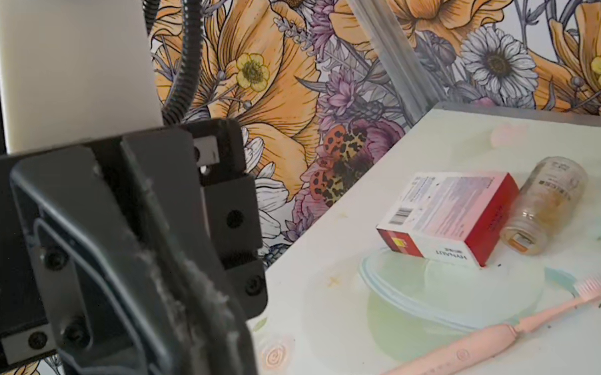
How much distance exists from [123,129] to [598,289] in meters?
0.455

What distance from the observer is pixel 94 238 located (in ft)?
0.297

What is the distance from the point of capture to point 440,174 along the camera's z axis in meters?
0.611

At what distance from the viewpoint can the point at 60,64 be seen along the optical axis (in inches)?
4.90

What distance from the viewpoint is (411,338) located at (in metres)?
0.513

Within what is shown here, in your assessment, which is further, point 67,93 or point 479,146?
point 479,146

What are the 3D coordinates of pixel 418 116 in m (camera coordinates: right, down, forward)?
(0.218, -0.124, 0.901)

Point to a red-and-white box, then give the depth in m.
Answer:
[448,216], 0.550 m

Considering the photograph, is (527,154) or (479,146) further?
(479,146)

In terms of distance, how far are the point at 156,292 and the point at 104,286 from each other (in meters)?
0.015

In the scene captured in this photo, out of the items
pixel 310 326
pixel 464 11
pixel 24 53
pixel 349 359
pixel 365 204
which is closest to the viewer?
pixel 24 53

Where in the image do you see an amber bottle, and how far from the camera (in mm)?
[544,204], 501 mm

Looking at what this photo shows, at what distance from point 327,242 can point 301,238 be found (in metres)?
0.067

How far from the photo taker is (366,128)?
2.893ft

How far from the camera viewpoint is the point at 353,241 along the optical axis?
27.46 inches

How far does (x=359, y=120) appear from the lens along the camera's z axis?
2.865 feet

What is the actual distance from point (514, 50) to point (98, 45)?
65.0 centimetres

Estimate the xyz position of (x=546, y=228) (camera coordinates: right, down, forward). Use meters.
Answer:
(0.251, 0.041, 0.504)

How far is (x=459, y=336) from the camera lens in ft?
1.586
